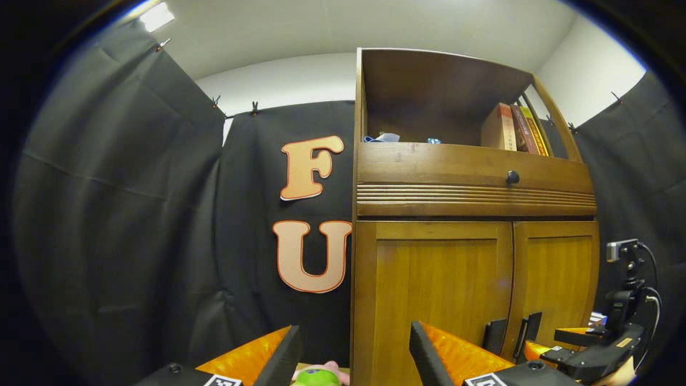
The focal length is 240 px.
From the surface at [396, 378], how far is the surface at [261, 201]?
About 95.4 centimetres apart.

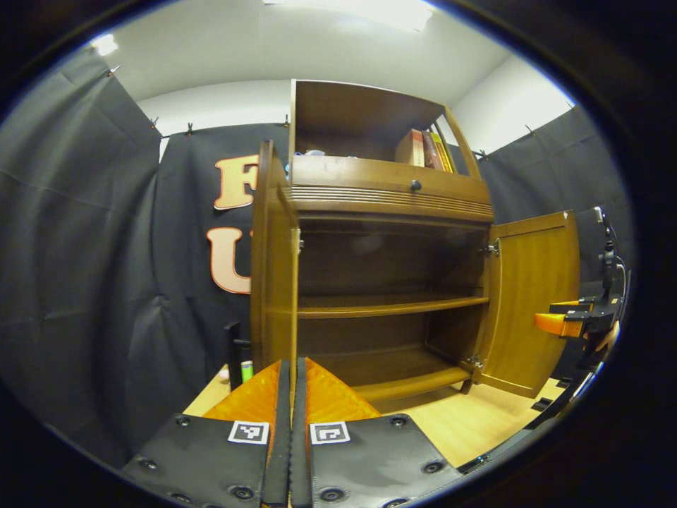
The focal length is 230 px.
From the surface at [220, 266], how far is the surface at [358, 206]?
About 74.9 centimetres apart.

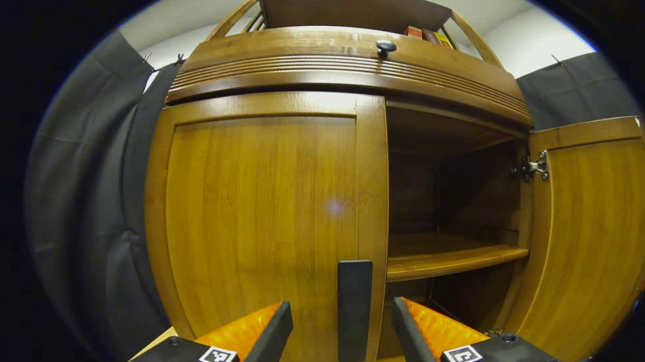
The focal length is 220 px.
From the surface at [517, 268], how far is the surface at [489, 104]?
About 32.0 centimetres apart.

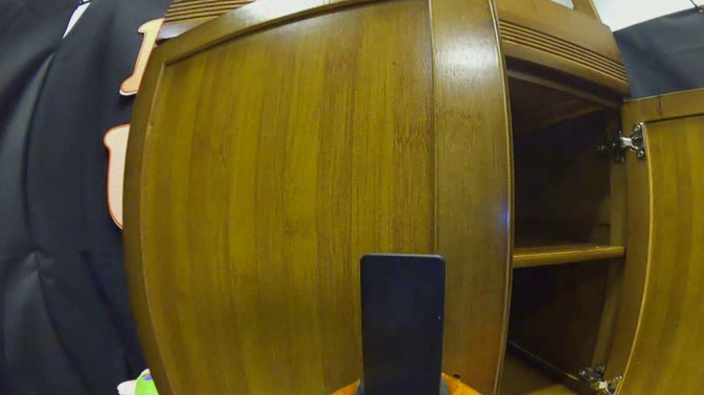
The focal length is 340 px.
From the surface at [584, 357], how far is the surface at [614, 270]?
About 17.5 centimetres apart.

